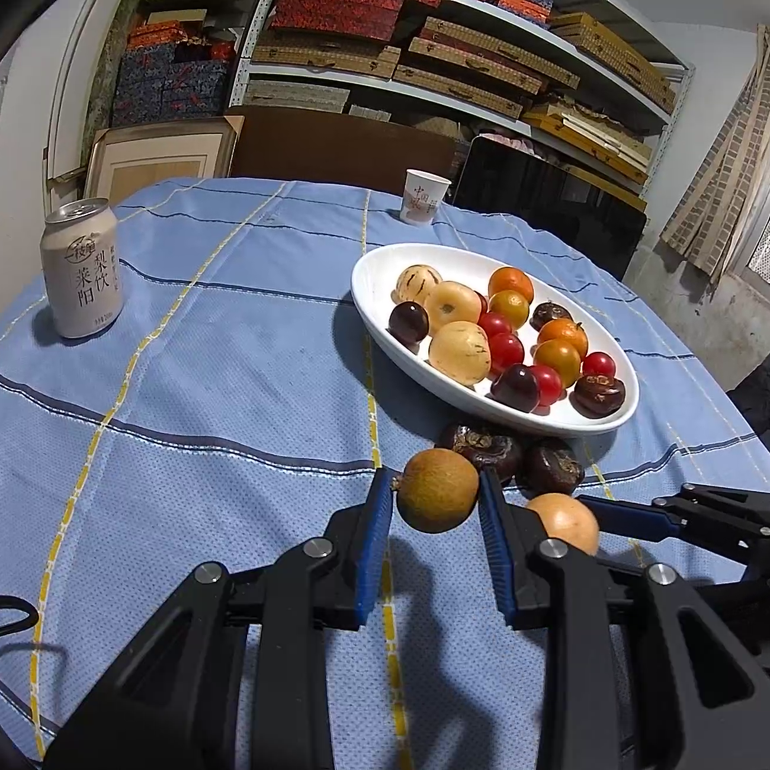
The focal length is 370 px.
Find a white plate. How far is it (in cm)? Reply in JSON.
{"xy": [374, 276], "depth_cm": 29.2}
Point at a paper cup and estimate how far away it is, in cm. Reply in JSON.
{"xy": [424, 193], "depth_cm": 50.0}
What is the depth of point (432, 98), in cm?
105.7
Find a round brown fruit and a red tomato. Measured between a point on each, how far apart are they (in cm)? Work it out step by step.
Round brown fruit: pixel (437, 493), depth ≈ 11.2 cm
Red tomato: pixel (549, 381), depth ≈ 24.3 cm
Gap in the image plane ≈ 8.8 cm
Depth gap = 24.3 - 11.2 = 13.1 cm
Total distance = sqrt(gap in the image plane^2 + depth gap^2) = sqrt(8.8^2 + 13.1^2) = 15.8 cm
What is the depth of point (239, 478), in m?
0.15
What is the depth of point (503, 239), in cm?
60.8
